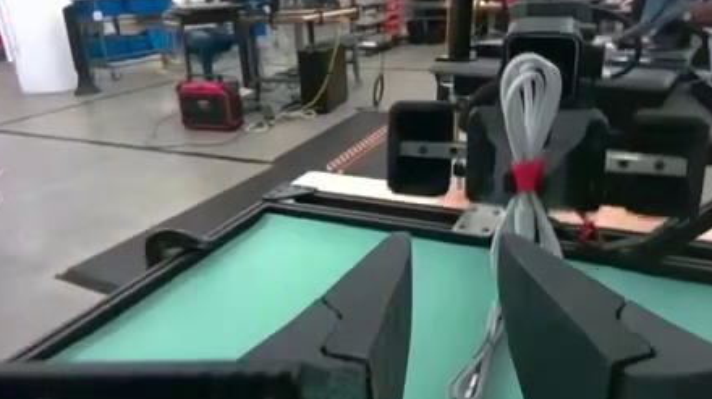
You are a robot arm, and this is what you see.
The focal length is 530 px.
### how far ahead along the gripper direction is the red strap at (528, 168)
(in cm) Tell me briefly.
14.4 centimetres more.

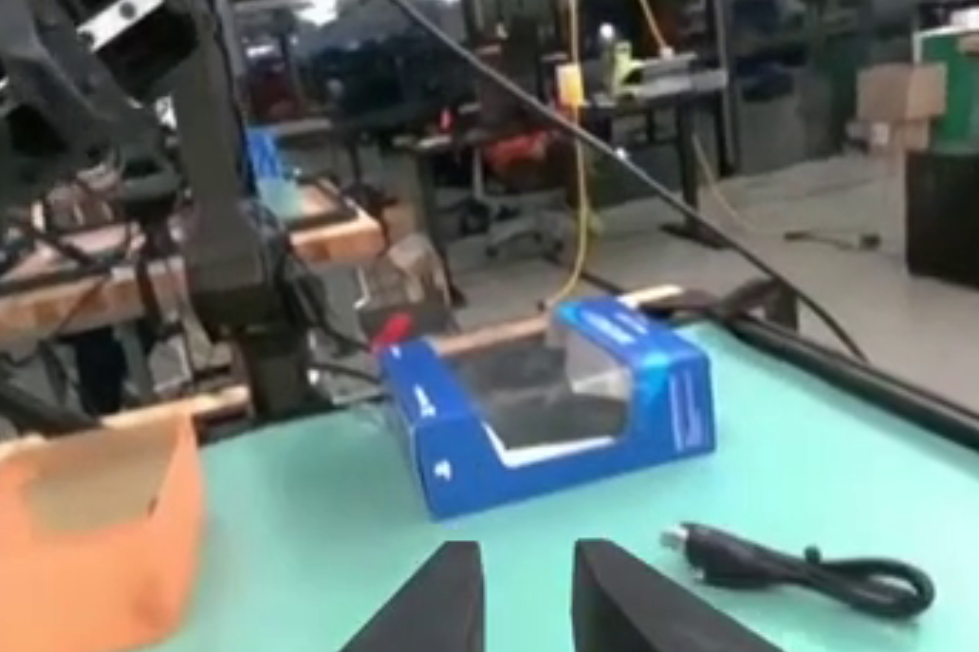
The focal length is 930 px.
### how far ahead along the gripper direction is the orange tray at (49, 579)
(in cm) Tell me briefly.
22.8 centimetres more.

